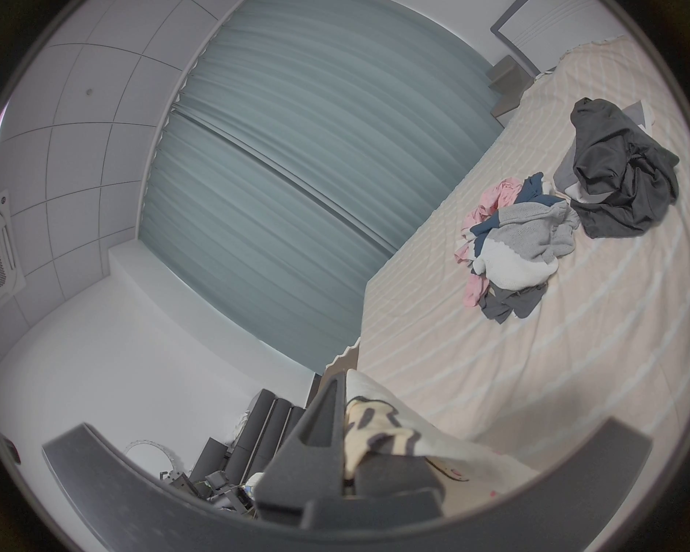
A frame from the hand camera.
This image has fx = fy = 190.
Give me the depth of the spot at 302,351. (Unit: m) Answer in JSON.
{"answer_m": 1.99}
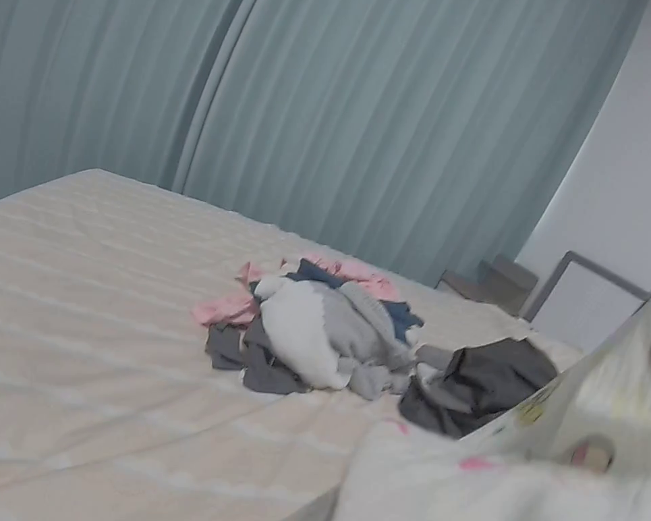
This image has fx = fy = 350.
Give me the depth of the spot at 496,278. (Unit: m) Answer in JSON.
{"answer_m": 1.85}
